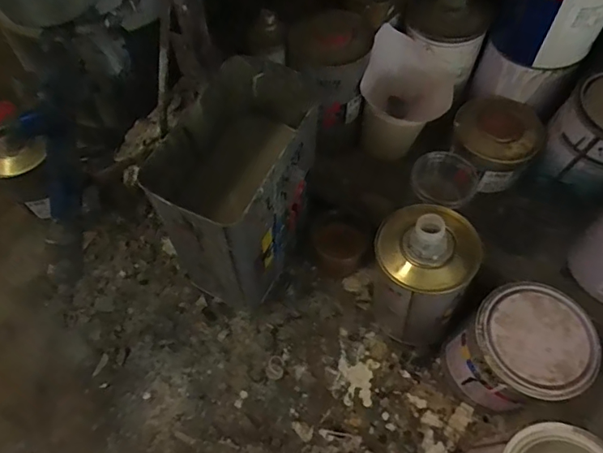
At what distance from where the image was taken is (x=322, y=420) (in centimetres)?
54.1

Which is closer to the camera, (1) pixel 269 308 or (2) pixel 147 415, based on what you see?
(2) pixel 147 415

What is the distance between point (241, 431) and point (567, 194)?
44.3 cm

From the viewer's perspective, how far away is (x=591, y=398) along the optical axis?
562 millimetres

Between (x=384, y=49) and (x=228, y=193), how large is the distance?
277 millimetres

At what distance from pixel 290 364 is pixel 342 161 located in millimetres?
280

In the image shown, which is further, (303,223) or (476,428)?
(303,223)

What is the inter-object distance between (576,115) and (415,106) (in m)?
0.182

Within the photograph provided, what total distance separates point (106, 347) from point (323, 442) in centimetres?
28.8

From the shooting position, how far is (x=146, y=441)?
52.6 cm

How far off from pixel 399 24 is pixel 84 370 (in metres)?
0.581

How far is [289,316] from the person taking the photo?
0.601 meters

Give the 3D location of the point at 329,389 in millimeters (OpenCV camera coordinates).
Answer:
(32, 193, 558)

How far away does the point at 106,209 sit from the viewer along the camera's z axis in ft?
2.120

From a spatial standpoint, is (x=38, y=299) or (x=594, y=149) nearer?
(x=594, y=149)

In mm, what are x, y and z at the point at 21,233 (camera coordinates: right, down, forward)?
(-411, 10, 655)

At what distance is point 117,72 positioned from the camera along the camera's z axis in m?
0.395

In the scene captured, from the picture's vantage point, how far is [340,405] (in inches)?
21.63

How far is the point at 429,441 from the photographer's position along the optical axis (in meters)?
0.531

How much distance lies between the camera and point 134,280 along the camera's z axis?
24.25 inches

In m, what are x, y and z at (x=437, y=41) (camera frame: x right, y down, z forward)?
(0.164, -0.224, 0.582)
